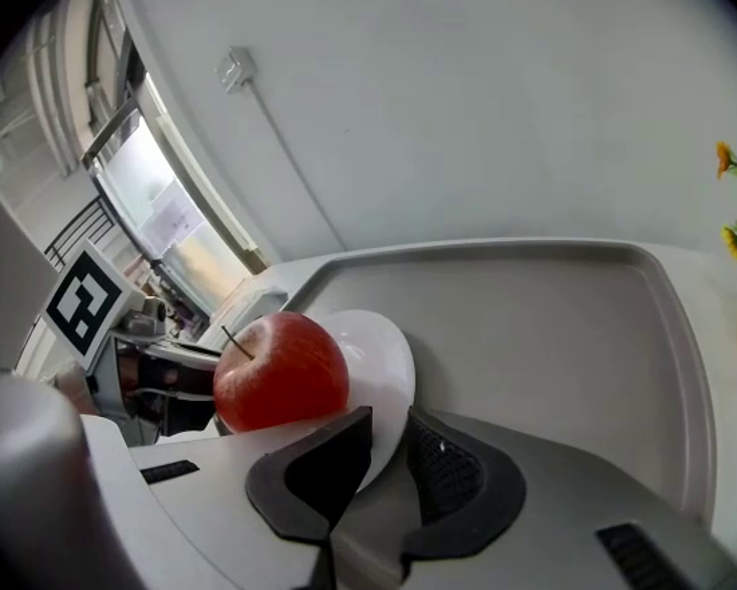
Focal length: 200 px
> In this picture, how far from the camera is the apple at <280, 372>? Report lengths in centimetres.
10.0 cm
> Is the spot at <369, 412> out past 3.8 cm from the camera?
Yes
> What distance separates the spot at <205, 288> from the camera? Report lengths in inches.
101.6 in
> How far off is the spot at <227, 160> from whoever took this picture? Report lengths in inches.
19.1 in
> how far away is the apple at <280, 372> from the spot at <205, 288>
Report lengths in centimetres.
342.1 cm
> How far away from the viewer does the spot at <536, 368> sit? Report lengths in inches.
3.6 in
